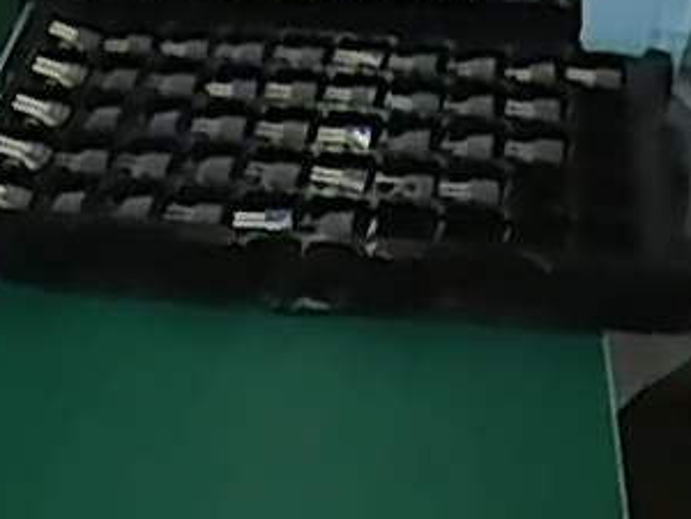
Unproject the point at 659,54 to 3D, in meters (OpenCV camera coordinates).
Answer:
(0.179, -0.117, 0.781)

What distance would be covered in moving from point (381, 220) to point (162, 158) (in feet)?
0.396

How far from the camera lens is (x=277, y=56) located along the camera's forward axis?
30.14 inches

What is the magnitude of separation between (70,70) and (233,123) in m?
0.105

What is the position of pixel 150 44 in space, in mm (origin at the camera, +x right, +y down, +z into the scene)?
(-110, -121, 767)

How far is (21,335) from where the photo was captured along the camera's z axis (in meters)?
0.612

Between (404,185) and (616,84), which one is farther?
(616,84)

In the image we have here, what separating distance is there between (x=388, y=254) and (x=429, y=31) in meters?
0.215

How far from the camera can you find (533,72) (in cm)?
76.4

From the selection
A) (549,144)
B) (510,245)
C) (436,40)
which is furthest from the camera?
(436,40)

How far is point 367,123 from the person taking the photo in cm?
72.6

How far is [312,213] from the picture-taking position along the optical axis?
0.662 meters

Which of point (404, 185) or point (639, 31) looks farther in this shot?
point (639, 31)

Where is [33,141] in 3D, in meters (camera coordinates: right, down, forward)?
(-0.161, -0.060, 0.692)

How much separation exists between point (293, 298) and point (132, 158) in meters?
0.121

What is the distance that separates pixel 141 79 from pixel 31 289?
16.3 cm

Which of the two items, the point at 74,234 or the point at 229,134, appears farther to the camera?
the point at 229,134

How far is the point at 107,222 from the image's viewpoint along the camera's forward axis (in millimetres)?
641

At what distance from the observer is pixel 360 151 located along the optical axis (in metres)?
0.706

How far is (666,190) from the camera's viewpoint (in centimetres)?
64.2

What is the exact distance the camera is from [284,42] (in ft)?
2.539

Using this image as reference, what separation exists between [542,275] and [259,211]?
0.139 metres

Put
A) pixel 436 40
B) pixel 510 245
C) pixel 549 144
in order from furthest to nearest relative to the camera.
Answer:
1. pixel 436 40
2. pixel 549 144
3. pixel 510 245
